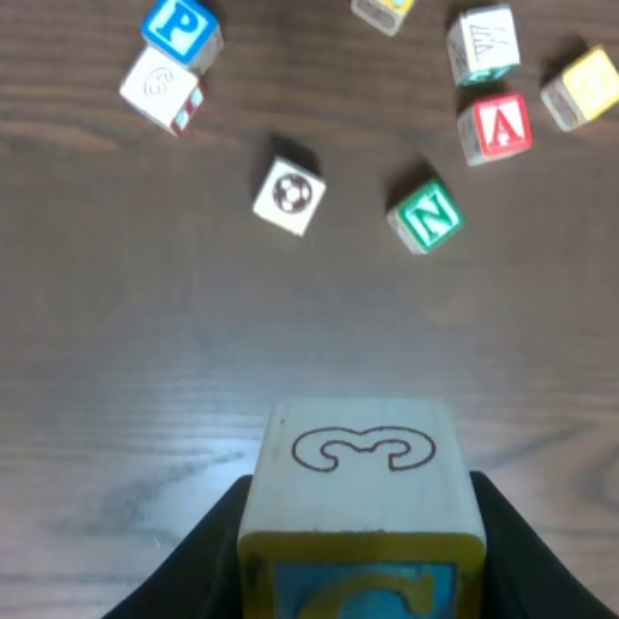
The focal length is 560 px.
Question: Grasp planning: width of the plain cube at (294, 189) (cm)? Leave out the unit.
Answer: 3.1

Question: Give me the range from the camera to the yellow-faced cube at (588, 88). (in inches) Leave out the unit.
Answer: 12.3

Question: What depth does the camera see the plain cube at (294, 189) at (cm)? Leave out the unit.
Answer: 29.8

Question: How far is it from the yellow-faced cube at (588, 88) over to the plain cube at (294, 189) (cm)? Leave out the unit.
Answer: 17.5

